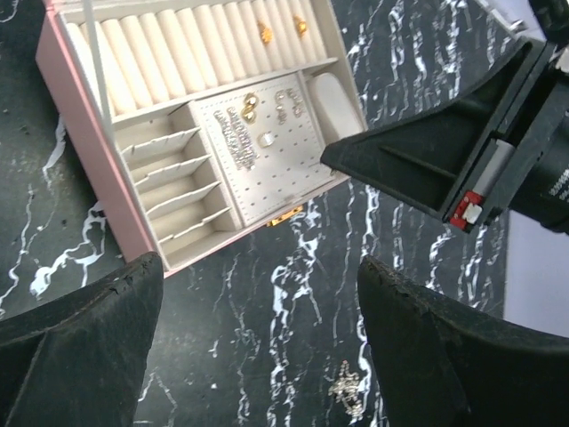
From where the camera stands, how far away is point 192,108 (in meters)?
0.26

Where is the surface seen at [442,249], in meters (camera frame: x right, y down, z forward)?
(0.240, 0.055, 0.597)

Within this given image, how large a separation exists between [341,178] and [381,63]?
0.25 metres

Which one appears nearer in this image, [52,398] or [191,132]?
[52,398]

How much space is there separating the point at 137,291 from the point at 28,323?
4.0 cm

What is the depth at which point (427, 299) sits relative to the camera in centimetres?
9.8

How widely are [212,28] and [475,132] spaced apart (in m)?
0.20

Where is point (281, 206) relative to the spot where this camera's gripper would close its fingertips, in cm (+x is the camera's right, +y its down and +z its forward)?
(0.7, -2.4, 15.6)

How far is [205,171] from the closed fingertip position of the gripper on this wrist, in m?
0.14

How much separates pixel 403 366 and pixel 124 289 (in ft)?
0.26

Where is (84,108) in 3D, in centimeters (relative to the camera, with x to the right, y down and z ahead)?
(-11.9, -6.2, 22.3)

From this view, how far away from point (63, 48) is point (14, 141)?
91 mm

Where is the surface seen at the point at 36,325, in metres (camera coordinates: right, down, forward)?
(-0.051, 0.023, 0.076)

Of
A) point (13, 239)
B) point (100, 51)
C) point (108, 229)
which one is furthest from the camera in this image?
point (108, 229)

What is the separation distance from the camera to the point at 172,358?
12.98 inches

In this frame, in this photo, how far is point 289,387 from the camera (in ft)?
1.34

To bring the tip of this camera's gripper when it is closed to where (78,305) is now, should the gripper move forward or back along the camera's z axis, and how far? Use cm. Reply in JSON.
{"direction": "back", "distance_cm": 6.0}

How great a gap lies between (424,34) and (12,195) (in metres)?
0.57

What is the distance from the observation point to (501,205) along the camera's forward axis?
196 millimetres

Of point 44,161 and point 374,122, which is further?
point 374,122

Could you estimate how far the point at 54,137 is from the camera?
0.905ft

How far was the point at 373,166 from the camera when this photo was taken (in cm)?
23.3

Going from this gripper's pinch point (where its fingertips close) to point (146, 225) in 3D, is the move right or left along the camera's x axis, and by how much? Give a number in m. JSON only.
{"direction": "left", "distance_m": 0.076}

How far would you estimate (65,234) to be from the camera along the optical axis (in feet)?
0.92

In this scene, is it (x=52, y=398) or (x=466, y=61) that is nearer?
(x=52, y=398)

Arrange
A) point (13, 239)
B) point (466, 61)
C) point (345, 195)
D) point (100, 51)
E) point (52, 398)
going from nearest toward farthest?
point (52, 398) < point (100, 51) < point (13, 239) < point (345, 195) < point (466, 61)

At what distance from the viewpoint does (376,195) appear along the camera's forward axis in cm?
50.2
